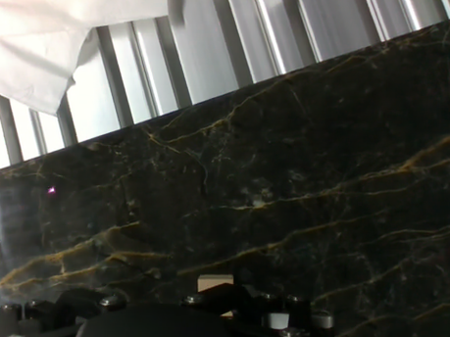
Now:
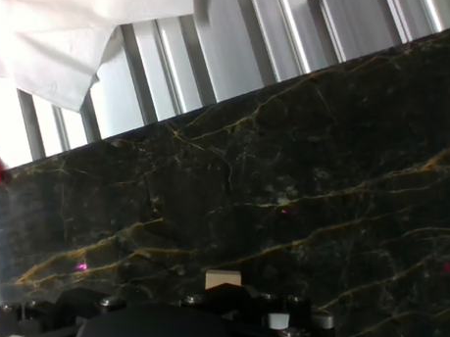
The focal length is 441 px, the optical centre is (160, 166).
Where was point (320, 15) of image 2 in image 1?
[297, 15]
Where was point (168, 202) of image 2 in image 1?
[144, 205]
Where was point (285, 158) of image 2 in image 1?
[261, 160]
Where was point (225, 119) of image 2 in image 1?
[201, 121]
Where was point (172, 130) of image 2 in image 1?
[147, 133]
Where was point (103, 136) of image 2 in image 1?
[79, 139]
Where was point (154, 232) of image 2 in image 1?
[130, 235]
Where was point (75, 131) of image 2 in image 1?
[52, 135]
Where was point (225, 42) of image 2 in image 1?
[201, 43]
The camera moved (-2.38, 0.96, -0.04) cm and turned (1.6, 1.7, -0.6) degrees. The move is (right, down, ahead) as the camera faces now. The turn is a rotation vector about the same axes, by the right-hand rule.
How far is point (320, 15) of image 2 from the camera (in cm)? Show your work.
Same point in image 1: (297, 15)
Lens distortion: small
Without the rotation = (297, 15) rotated by (-1.6, -1.7, 0.6) degrees = (283, 31)
Shift in x = 283 - 320 = -37 px
Pixels from centre = 283 - 160 = 123 px
Depth = (focal length * move right - pixels from centre * move ahead) / shift = (441 * (-2.38) - 123 * (-0.04)) / (-37) = (-1049.58 - (-4.92)) / (-37) = -1044.66 / (-37) = 28.2 cm
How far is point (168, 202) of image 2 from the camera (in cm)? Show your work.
Same point in image 1: (144, 205)
Lens distortion: small
Without the rotation = (144, 205) rotated by (-1.6, -1.7, 0.6) degrees = (130, 217)
Shift in x = 130 - 168 = -38 px
Pixels from centre = 130 - 160 = -30 px
Depth = (focal length * move right - pixels from centre * move ahead) / shift = (441 * (-2.38) - (-30) * (-0.04)) / (-38) = (-1049.58 - 1.2) / (-38) = -1050.78 / (-38) = 27.7 cm
